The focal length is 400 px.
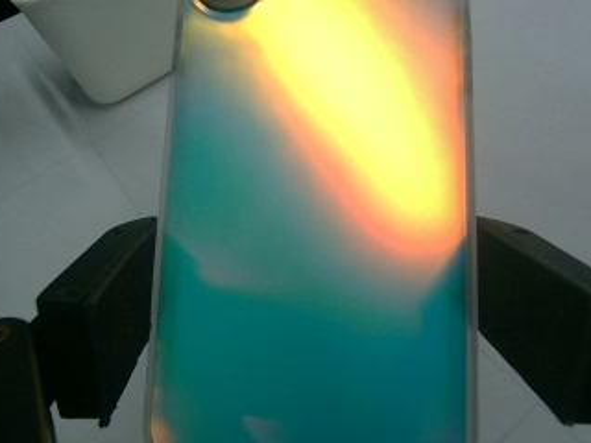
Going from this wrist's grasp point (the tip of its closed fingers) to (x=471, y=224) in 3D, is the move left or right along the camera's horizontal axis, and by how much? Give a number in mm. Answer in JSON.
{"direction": "right", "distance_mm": 34}

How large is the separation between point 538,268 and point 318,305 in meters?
0.041

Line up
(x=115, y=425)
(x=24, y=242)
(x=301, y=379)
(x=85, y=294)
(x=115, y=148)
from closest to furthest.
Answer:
1. (x=85, y=294)
2. (x=301, y=379)
3. (x=115, y=425)
4. (x=24, y=242)
5. (x=115, y=148)

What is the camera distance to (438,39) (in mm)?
90

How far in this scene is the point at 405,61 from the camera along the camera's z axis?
0.292 ft

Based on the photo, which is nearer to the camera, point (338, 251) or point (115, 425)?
point (338, 251)

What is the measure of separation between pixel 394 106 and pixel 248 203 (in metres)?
0.038

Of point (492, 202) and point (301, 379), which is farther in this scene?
point (492, 202)

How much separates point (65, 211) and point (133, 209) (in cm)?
5.2

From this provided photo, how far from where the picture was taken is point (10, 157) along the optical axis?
304mm

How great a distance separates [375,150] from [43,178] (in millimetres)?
286

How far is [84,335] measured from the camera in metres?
0.060

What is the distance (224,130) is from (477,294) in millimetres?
66

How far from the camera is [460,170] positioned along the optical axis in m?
0.087

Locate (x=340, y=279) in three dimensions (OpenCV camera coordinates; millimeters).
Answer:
(9, 12, 83)

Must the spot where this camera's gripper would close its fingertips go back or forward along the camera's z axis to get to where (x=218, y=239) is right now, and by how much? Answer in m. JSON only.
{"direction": "back", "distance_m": 0.029}

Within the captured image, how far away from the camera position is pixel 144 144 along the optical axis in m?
0.290

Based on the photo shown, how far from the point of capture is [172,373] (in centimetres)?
8.0

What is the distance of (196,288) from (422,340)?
0.155 ft

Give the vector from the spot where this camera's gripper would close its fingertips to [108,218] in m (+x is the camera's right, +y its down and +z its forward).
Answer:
(-0.126, -0.008, 0.146)

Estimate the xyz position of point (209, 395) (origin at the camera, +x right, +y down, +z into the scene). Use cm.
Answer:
(-1.7, 3.5, 7.9)

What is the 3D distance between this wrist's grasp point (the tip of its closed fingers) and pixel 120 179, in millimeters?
208

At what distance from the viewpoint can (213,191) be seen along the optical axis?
0.282 ft

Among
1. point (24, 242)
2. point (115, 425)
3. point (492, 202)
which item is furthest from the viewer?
point (24, 242)

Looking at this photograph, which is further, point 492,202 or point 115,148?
point 115,148

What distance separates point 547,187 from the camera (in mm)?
230

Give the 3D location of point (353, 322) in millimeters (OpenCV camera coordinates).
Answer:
(12, 20, 82)
